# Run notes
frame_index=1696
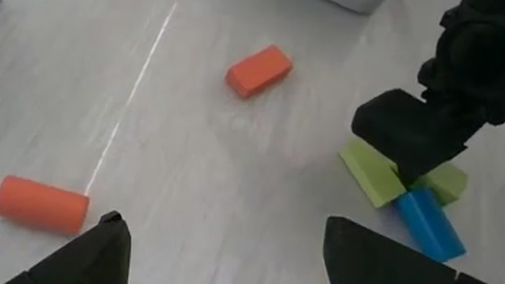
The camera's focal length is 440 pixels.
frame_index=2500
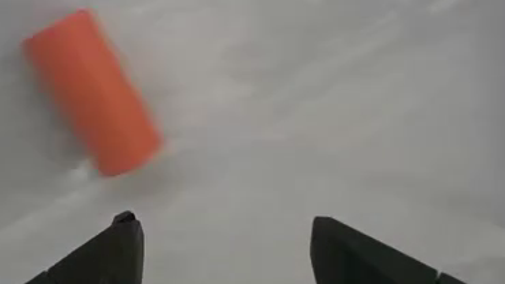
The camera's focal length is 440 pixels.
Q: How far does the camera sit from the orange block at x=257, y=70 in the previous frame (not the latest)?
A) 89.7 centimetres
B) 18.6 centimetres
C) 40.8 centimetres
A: C
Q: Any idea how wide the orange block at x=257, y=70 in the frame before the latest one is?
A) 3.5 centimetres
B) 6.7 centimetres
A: A
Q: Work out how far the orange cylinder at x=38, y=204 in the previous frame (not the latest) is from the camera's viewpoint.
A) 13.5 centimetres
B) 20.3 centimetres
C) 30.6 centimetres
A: C
